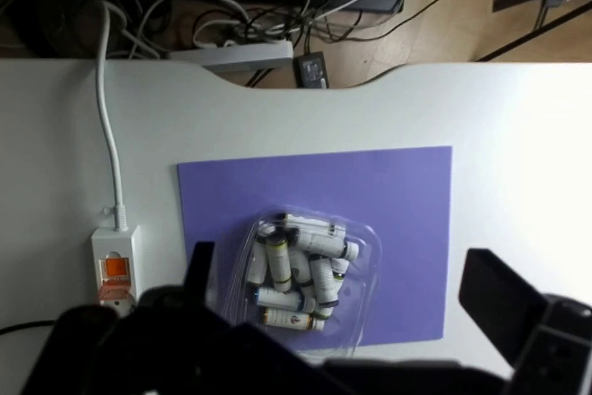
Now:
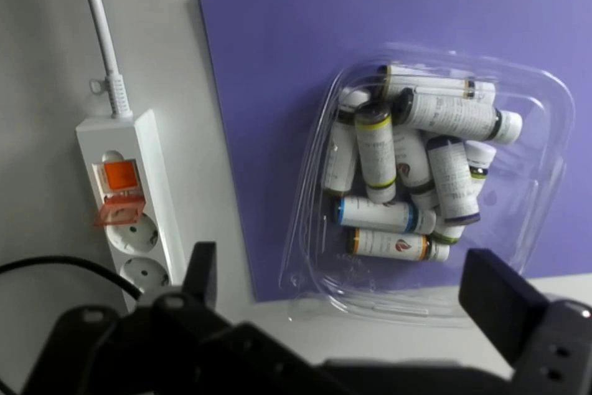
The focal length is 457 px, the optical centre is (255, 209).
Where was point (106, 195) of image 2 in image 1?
[104, 279]
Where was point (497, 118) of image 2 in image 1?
[345, 246]
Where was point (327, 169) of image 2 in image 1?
[249, 270]
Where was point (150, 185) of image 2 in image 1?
[135, 274]
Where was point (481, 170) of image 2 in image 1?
[340, 274]
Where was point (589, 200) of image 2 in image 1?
[405, 295]
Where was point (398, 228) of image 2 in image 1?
[292, 308]
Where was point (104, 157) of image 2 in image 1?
[107, 255]
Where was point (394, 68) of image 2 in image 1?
[289, 214]
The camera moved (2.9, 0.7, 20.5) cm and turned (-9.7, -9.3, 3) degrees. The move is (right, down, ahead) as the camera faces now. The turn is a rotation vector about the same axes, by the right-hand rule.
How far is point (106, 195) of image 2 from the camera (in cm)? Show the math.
In image 1: (104, 279)
Lens distortion: small
Without the rotation = (104, 279) rotated by (9.7, 9.3, -3) degrees = (186, 205)
Parallax in x = 186 − 106 = 80 px
Pixels from centre = 186 − 255 = -69 px
Depth = (focal length × move right − pixels from centre × move ahead) ÷ parallax = (457 × 2.9 − (-69) × 20.5) ÷ 80 = (1325.3 − (-1414.5)) ÷ 80 = 2739.8 ÷ 80 = 34.2 cm
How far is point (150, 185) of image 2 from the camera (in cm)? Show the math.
In image 1: (135, 274)
Lens distortion: small
Without the rotation = (135, 274) rotated by (9.7, 9.3, -3) degrees = (214, 199)
Parallax in x = 214 − 150 = 64 px
Pixels from centre = 214 − 255 = -41 px
Depth = (focal length × move right − pixels from centre × move ahead) ÷ parallax = (457 × 2.9 − (-41) × 20.5) ÷ 64 = (1325.3 − (-840.5)) ÷ 64 = 2165.8 ÷ 64 = 33.8 cm
